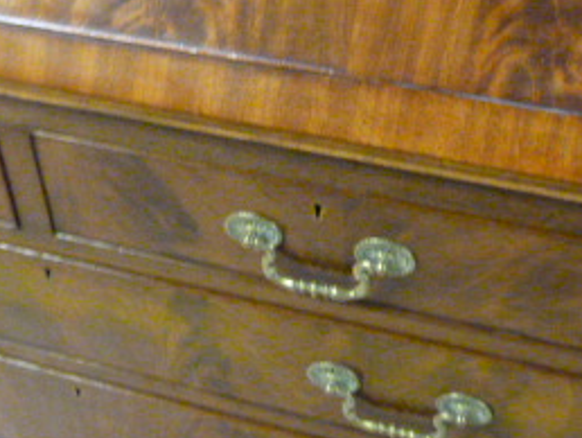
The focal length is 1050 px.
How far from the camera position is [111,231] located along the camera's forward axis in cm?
93

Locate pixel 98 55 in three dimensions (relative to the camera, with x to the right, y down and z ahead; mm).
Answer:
(-151, -128, 812)

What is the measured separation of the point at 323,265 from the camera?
33.9 inches

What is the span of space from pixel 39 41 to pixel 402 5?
289 mm

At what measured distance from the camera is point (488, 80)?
749mm

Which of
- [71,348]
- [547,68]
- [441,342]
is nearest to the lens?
[547,68]

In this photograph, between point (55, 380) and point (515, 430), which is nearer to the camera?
point (515, 430)

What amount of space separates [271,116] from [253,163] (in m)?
0.04

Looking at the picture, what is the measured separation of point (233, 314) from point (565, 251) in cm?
32

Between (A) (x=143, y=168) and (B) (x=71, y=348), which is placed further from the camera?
(B) (x=71, y=348)

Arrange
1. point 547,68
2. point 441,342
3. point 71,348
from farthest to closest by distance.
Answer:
point 71,348
point 441,342
point 547,68

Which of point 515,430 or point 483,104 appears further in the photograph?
point 515,430

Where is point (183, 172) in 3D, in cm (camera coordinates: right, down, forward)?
(-9, -4, 85)

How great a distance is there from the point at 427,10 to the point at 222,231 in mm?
256

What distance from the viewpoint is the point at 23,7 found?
32.6 inches

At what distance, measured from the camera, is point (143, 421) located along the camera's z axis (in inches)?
44.2

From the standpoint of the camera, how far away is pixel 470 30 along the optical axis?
0.75 metres

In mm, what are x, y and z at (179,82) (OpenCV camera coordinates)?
(-86, -105, 797)

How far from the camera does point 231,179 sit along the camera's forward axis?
2.73ft

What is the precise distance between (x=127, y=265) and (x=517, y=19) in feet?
1.37

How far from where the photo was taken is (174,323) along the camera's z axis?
3.25 ft

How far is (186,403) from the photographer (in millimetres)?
1075

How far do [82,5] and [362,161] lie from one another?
0.26 metres
